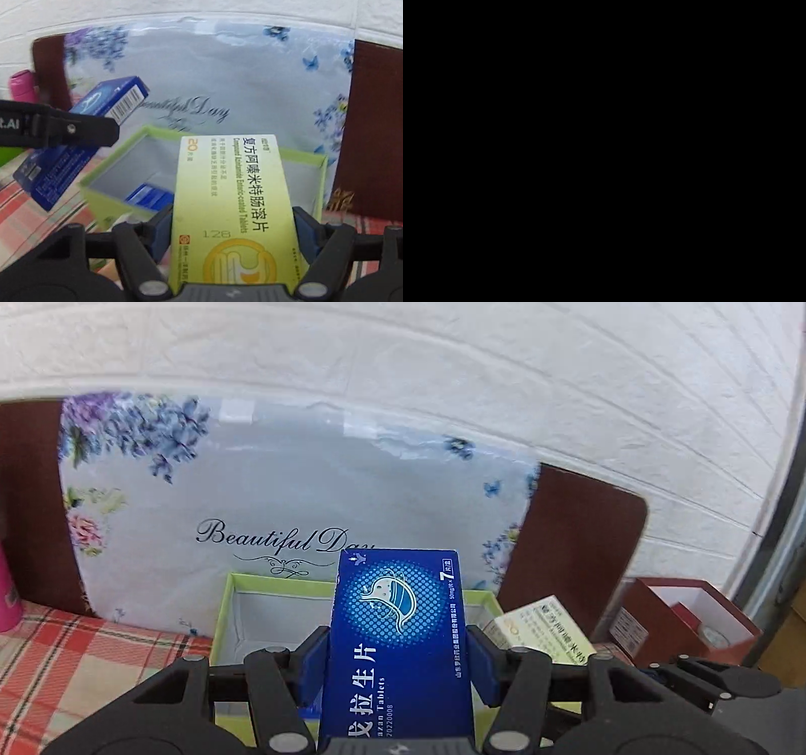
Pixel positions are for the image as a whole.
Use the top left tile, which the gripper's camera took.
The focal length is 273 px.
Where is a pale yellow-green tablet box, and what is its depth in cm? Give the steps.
Position in the image: (232, 192)
Edge pixels: (173, 213), (292, 212)
Apparent span = √((292 - 173)² + (213 - 212)²) = 119 px
Physical span ≈ 5.9 cm
Depth = focal length × physical span / apparent span = 273 × 5.9 / 119 = 13.5 cm
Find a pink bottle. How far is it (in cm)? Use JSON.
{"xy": [23, 87], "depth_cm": 44.4}
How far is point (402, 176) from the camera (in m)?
0.320
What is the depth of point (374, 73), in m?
0.281
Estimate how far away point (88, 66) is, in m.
0.415
